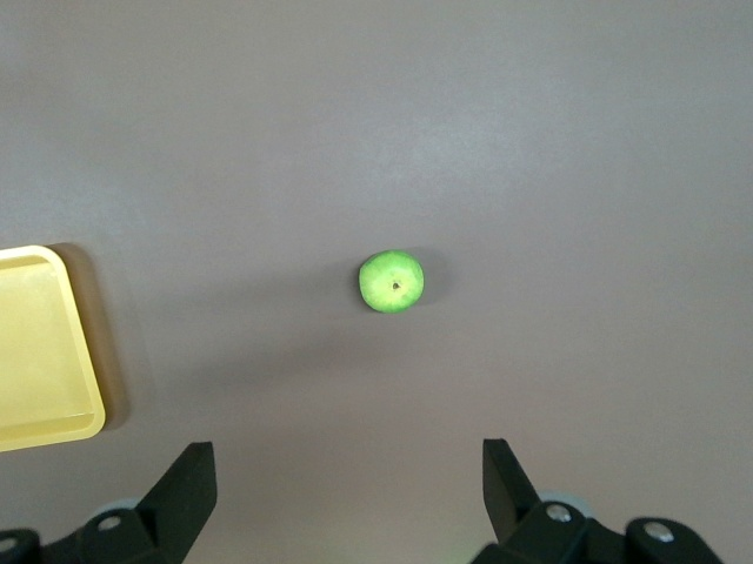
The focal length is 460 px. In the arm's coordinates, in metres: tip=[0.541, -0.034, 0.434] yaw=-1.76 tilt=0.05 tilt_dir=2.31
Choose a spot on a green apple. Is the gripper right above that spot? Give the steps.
Green apple: pixel (391, 279)
Going straight down, the gripper lands at: (376, 284)
Error right in the image ~ 0.017 m
Error up in the image ~ 0.007 m
Image right, in the arm's axes = (cos(yaw), sin(yaw)) = (cos(-1.76), sin(-1.76)) = (-0.188, -0.982)
Image up, in the arm's axes = (-sin(yaw), cos(yaw)) = (0.982, -0.188)
Move = error right * image right + error up * image up = 0.017 * (-0.188, -0.982) + 0.007 * (0.982, -0.188) = (0.004, -0.018) m
Goal = tip + move = (0.541, -0.034) + (0.004, -0.018) = (0.545, -0.052) m
Length of the move = sqrt(0.004**2 + (-0.018)**2) = 0.018 m
Lined up (within 0.02 m)? 0.018 < 0.02, so yes
